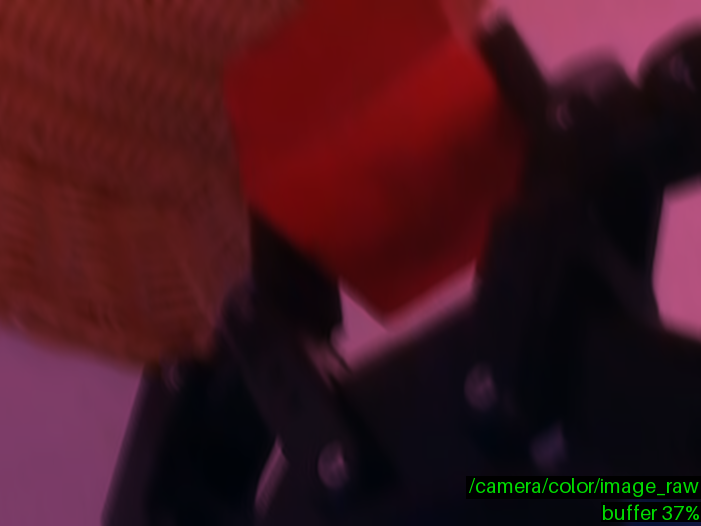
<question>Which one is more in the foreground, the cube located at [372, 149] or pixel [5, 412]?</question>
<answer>the cube located at [372, 149]</answer>
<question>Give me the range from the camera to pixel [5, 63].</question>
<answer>roughly 37 centimetres</answer>
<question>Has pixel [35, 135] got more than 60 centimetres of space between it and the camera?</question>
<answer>no</answer>
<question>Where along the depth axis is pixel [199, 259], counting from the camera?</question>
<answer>roughly 39 centimetres</answer>
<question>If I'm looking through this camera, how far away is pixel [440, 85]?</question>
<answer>roughly 21 centimetres</answer>
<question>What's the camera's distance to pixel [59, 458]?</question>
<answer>roughly 46 centimetres</answer>
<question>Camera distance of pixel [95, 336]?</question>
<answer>roughly 36 centimetres</answer>
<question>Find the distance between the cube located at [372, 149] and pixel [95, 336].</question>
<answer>roughly 18 centimetres</answer>
